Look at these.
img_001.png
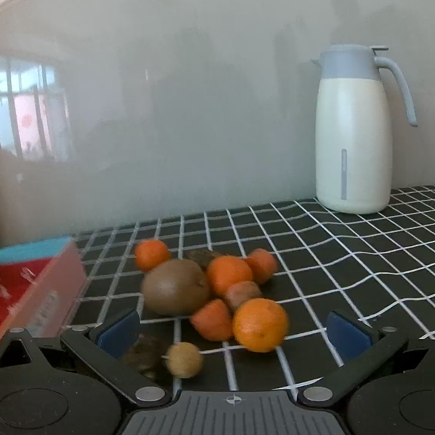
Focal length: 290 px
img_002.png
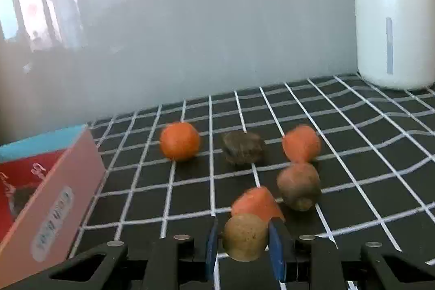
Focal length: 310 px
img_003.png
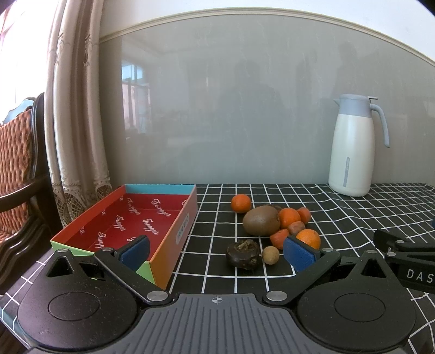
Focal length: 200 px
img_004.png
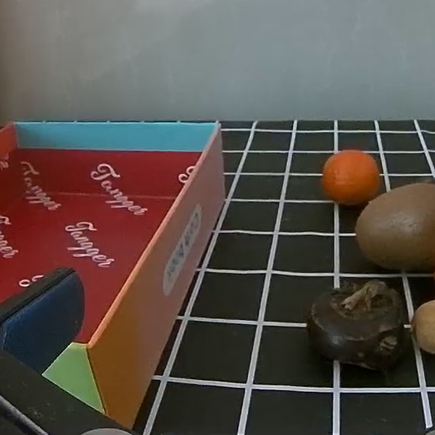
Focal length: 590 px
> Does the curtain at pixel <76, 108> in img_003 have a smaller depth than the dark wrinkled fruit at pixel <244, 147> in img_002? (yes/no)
No.
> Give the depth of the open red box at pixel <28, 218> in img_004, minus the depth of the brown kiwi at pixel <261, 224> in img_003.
8.7 cm.
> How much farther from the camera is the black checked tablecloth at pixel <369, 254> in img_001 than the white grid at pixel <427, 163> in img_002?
7.3 cm.
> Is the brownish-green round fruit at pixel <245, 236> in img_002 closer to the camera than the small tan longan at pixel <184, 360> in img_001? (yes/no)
Yes.
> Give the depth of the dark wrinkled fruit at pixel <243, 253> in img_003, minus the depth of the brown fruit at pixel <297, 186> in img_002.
4.5 cm.
